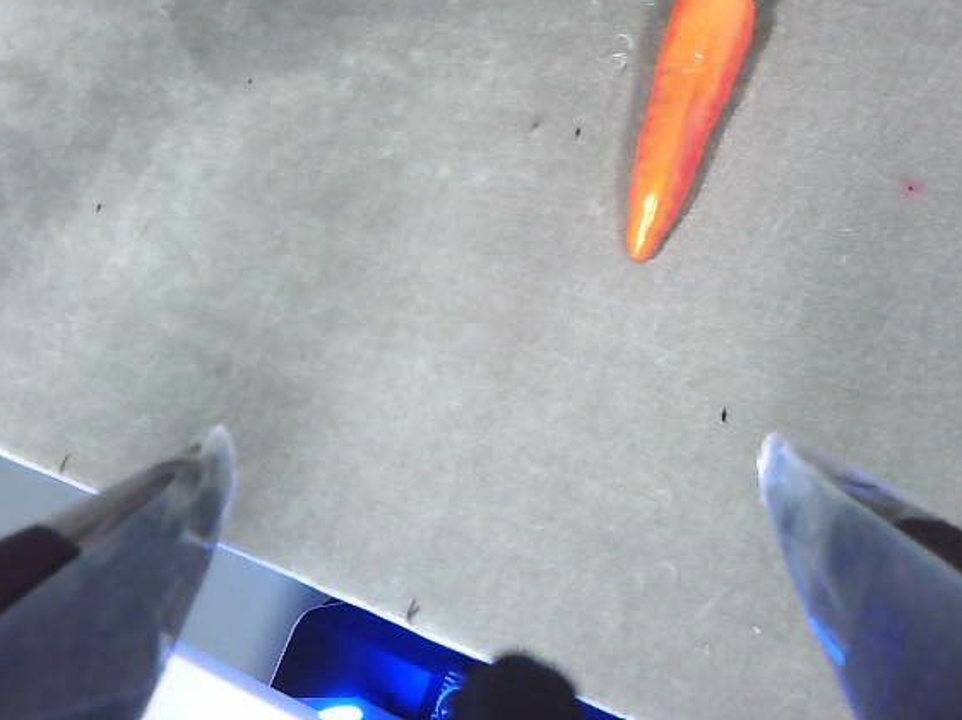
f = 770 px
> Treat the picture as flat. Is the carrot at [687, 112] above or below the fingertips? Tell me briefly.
In the picture, the carrot at [687, 112] is above the fingertips.
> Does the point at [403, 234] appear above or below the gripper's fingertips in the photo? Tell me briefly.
In the photo, the point at [403, 234] is above the gripper's fingertips.
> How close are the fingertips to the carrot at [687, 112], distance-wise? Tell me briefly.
The carrot at [687, 112] sits 270 mm from the gripper's fingertips.
